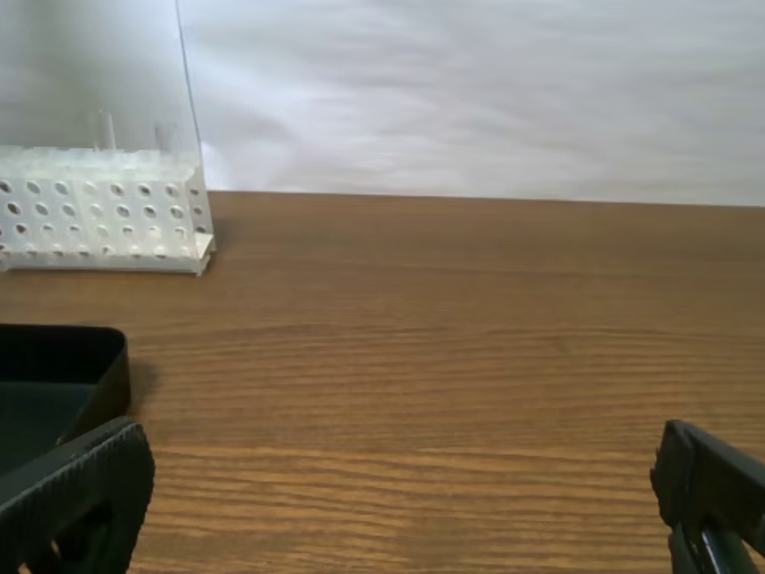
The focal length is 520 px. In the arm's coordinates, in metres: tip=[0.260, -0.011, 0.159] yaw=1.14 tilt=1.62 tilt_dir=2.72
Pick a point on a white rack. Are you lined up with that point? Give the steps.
White rack: at (88, 211)
Going straight down, the gripper lands: below the image
Gap right in the image ≈ -0.279 m
Gap up in the image ≈ 0.313 m
Image right, in the arm's axes = (cos(yaw), sin(yaw)) = (cos(1.14), sin(1.14)) = (0.418, 0.909)
Image up, in the arm's axes = (-sin(yaw), cos(yaw)) = (-0.909, 0.418)
Move = gap right × image right + gap up × image up = -0.279 × (0.418, 0.909) + 0.313 × (-0.909, 0.418) = (-0.401, -0.123) m
Target = tip + move = (0.260, -0.011) + (-0.401, -0.123) = (-0.141, -0.134) m
Distance to move = √((-0.401)² + (-0.123)²) = 0.419 m
Lined up (within 0.02 m)? 0.419 ≥ 0.02, so no
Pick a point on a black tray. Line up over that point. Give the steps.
Black tray: at (5, 332)
Going straight down, the gripper lands: below the image
Gap right in the image ≈ -0.252 m
Gap up in the image ≈ 0.172 m
Image right, in the arm's axes = (cos(yaw), sin(yaw)) = (cos(1.14), sin(1.14)) = (0.418, 0.909)
Image up, in the arm's axes = (-sin(yaw), cos(yaw)) = (-0.909, 0.418)
Move = gap right × image right + gap up × image up = -0.252 × (0.418, 0.909) + 0.172 × (-0.909, 0.418) = (-0.262, -0.157) m
Target = tip + move = (0.260, -0.011) + (-0.262, -0.157) = (-0.002, -0.168) m
Distance to move = √((-0.262)² + (-0.157)²) = 0.305 m
Lined up before moving (within 0.02 m)? 0.305 ≥ 0.02, so no
